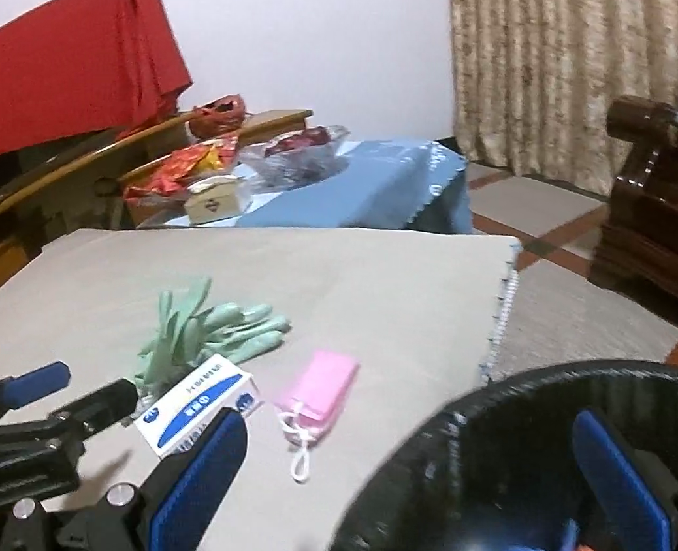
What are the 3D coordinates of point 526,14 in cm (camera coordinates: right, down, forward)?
(92.6, -144.4, 165.1)

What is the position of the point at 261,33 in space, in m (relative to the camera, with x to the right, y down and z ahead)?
(-0.431, -1.188, 1.701)

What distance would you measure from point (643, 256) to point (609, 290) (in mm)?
194

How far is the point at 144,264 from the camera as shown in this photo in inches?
26.44

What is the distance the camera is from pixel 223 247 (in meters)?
0.645

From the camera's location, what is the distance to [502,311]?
0.410 metres

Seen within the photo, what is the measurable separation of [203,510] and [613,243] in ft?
4.202

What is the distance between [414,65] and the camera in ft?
7.116

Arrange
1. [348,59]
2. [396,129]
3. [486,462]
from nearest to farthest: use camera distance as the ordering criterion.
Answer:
[486,462] → [348,59] → [396,129]

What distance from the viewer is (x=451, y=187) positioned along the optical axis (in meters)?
1.024

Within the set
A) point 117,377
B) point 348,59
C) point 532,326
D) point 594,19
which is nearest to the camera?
point 117,377

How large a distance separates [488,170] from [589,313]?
1487mm

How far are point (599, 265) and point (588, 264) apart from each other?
0.432 ft

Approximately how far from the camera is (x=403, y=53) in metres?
2.107

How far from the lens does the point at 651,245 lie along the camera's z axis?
0.881 meters

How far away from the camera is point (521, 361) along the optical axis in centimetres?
92.9

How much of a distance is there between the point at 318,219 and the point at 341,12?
5.769 feet

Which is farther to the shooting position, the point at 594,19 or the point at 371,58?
the point at 371,58

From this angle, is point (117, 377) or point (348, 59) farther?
point (348, 59)

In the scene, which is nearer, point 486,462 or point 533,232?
point 486,462

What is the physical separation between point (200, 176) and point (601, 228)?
1.127 m

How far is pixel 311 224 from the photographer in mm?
656

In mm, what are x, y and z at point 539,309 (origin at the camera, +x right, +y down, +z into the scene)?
(593, 98, 1085)
